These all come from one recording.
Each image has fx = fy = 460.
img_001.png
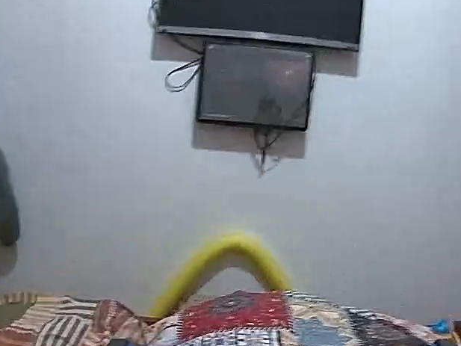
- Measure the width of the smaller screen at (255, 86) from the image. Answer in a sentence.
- The smaller screen at (255, 86) has a width of 0.39 m.
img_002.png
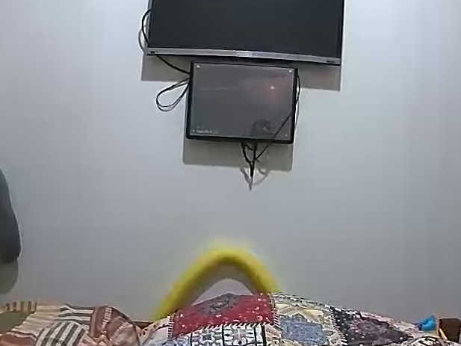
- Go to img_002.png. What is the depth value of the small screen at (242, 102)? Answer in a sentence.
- The small screen at (242, 102) lies at roughly 1.64 m from the camera.
